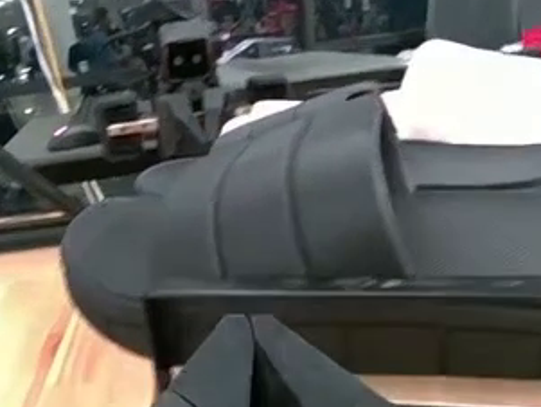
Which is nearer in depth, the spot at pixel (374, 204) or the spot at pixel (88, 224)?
the spot at pixel (374, 204)
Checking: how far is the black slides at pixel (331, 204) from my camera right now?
about 0.160 m
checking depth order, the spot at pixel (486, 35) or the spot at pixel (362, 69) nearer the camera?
the spot at pixel (362, 69)
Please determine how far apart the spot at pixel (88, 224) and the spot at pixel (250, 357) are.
about 0.157 m
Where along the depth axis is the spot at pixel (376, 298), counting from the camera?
about 0.153 m
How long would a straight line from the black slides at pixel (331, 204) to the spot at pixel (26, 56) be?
about 3.581 m
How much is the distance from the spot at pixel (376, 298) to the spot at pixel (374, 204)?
about 0.024 m
